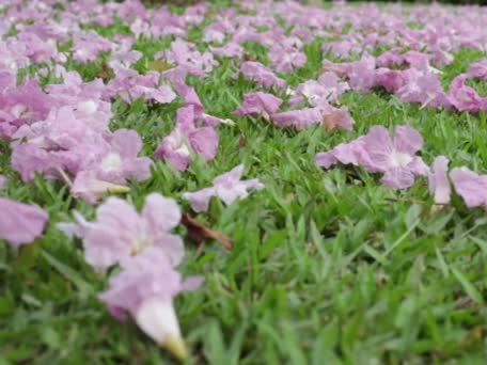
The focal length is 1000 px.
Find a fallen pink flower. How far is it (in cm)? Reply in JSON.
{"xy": [128, 231], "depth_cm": 52.6}
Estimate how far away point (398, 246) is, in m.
0.615
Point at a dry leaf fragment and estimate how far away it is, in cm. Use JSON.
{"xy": [204, 233], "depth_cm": 59.8}
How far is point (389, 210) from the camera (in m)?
0.667
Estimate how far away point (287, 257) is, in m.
0.590
